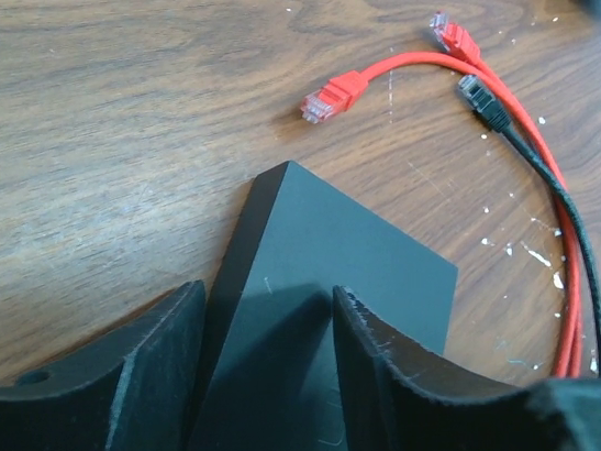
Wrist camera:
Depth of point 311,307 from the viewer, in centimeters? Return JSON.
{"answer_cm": 14.7}
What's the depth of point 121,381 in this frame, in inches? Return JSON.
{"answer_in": 2.9}
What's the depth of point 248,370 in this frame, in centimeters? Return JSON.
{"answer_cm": 13.1}
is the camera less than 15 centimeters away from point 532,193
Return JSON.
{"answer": false}
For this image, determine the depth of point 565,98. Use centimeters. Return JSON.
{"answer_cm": 34.6}
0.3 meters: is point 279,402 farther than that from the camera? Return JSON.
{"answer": false}
